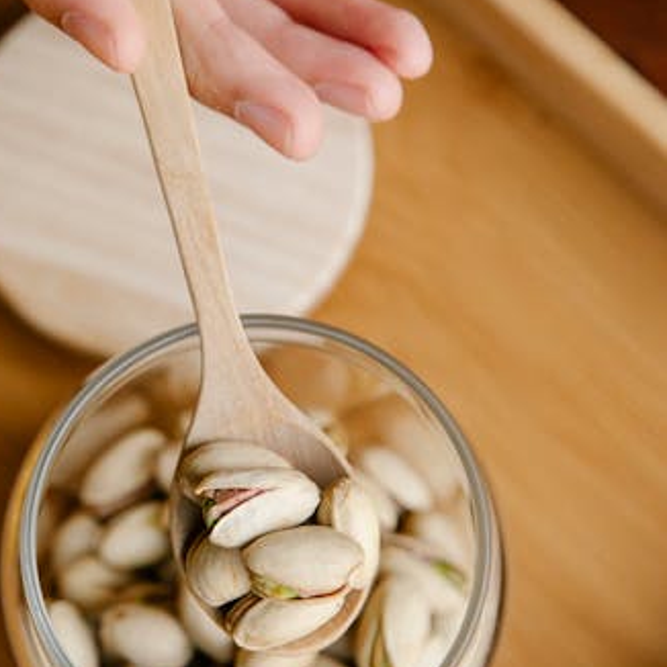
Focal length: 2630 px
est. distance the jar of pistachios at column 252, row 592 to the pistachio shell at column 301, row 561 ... 14 mm
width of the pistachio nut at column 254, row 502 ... 11 mm
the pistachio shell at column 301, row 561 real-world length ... 19 mm
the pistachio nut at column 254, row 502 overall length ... 20 mm
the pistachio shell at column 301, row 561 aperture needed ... 12 mm
